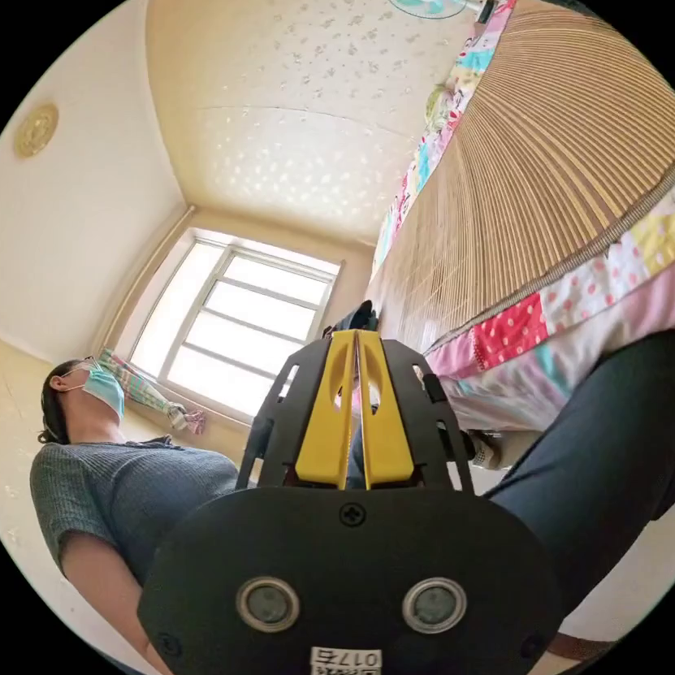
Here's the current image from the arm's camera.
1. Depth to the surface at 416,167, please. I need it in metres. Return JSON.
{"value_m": 1.12}
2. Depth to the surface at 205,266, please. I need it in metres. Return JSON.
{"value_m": 2.50}
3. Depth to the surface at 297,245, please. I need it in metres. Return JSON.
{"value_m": 2.40}
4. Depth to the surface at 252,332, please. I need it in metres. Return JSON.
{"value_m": 2.27}
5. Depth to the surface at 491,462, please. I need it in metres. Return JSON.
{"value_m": 0.74}
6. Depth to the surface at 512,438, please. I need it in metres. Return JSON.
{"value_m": 0.71}
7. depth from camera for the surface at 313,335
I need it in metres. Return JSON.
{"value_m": 2.21}
